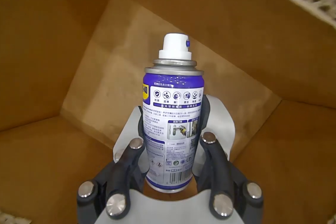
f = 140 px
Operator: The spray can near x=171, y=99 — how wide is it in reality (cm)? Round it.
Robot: About 4 centimeters
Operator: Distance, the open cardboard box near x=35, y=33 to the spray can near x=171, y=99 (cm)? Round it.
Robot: About 17 centimeters
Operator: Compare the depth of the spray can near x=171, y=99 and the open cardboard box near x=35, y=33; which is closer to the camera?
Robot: The spray can
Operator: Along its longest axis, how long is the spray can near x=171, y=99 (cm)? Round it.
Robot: About 12 centimeters
